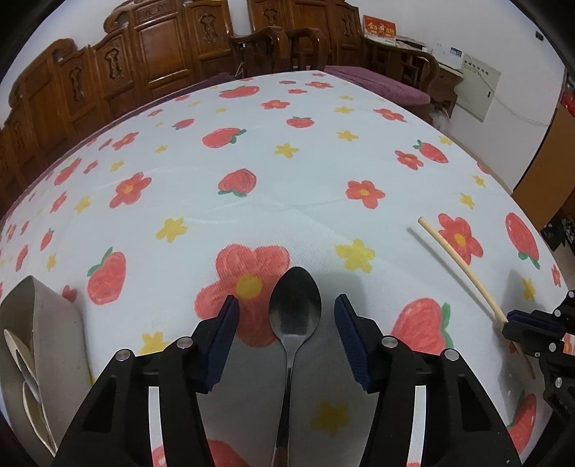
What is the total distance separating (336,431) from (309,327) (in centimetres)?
6.4

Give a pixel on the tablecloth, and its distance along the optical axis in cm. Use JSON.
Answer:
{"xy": [287, 179], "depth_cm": 19.0}

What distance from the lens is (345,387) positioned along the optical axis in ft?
0.330

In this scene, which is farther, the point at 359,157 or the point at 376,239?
the point at 359,157

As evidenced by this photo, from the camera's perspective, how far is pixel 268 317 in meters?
0.125

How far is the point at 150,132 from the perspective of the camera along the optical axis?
0.888ft

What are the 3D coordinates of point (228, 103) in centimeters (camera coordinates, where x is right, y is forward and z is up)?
(-10.0, 30.9, 23.8)

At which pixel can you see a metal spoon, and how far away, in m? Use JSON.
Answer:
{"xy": [294, 305], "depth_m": 0.111}

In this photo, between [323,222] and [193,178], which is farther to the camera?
[193,178]

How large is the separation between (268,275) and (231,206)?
0.069 meters

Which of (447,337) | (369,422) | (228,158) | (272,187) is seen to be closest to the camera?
(369,422)

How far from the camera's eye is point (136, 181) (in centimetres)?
20.1

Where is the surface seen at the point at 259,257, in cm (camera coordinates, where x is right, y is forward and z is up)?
(-1.8, 14.7, -0.9)

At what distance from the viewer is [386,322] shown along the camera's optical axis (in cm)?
12.0

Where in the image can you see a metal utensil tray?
(39, 333)

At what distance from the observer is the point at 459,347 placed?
0.105 meters

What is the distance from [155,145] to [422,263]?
33.5cm

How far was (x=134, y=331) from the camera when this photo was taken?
0.378 feet

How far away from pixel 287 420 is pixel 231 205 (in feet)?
0.517

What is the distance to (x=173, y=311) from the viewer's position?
0.125 m
